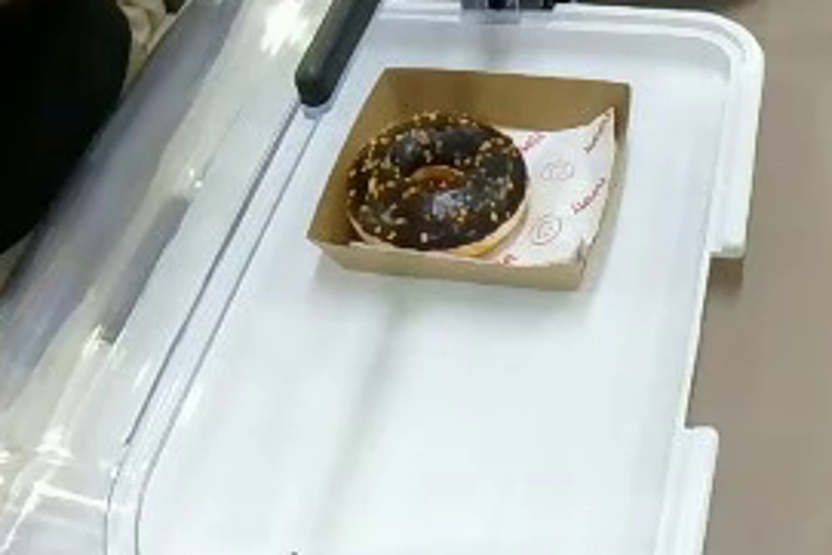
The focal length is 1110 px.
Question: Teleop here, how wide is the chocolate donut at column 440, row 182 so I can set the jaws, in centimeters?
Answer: 9.1 centimeters

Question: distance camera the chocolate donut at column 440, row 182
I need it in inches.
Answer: 22.1 inches

